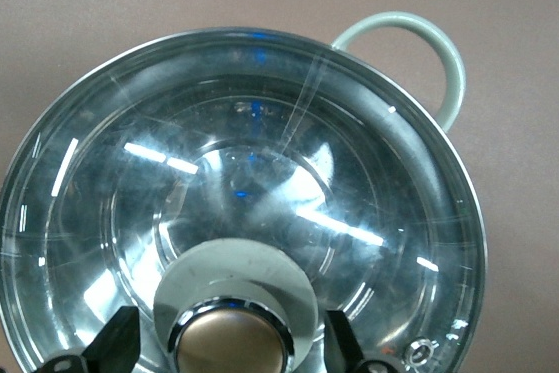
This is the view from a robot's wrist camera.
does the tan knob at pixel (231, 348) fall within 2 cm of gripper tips no
